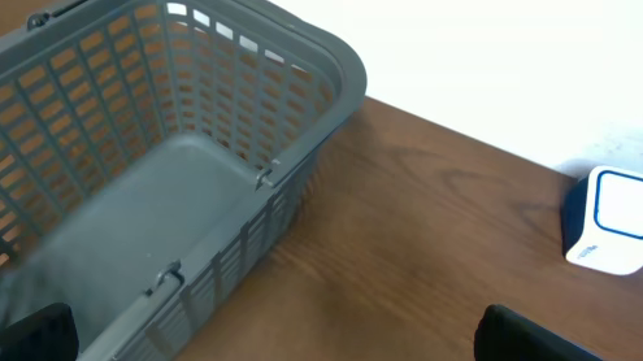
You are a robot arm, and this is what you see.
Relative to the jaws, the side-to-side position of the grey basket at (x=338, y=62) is 6 centimetres right.
